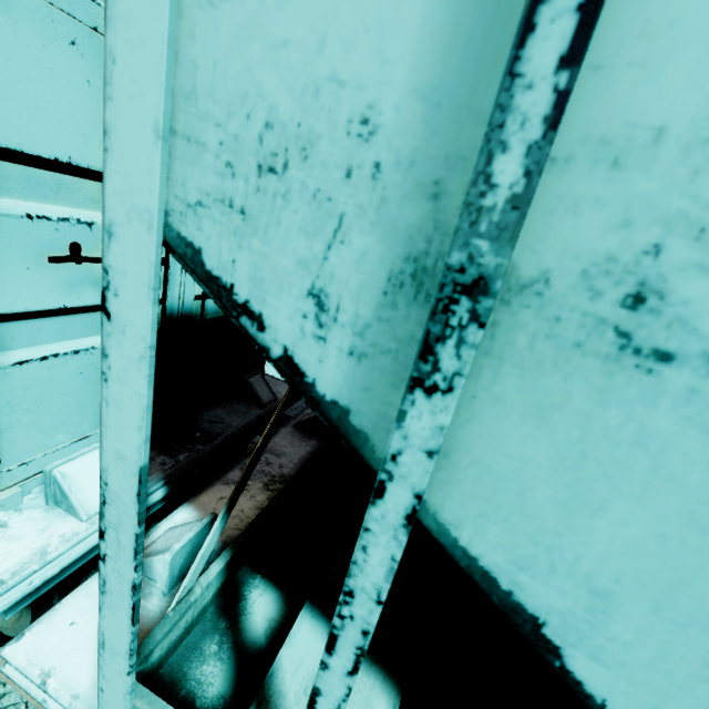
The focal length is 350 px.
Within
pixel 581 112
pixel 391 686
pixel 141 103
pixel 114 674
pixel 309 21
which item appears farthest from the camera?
pixel 391 686

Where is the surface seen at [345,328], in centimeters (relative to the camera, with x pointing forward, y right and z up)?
(60, -2, 4)

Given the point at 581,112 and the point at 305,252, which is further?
the point at 305,252

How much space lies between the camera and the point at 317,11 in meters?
0.50

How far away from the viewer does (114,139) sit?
0.65 m

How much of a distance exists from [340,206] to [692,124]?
0.43m

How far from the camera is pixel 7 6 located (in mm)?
1349

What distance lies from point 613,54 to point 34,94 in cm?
212

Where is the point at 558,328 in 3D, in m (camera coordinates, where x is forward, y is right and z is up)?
(0.49, 0.28, 0.04)

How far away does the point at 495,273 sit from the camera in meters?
0.47

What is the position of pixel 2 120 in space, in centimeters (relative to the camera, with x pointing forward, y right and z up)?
(144, -143, 95)

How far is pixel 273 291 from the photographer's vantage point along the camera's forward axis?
63 centimetres

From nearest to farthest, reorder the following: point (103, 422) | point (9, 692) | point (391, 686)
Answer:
point (103, 422)
point (391, 686)
point (9, 692)

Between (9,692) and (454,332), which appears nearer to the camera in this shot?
(454,332)

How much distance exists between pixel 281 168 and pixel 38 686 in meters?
2.00

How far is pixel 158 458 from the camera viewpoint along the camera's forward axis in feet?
8.27

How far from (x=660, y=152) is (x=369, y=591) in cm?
79

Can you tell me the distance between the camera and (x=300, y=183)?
569 millimetres

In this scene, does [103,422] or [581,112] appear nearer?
[581,112]

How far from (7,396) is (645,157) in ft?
8.27

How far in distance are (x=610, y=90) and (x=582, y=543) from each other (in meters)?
0.62

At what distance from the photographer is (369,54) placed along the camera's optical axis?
49 cm

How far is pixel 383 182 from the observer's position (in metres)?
0.53
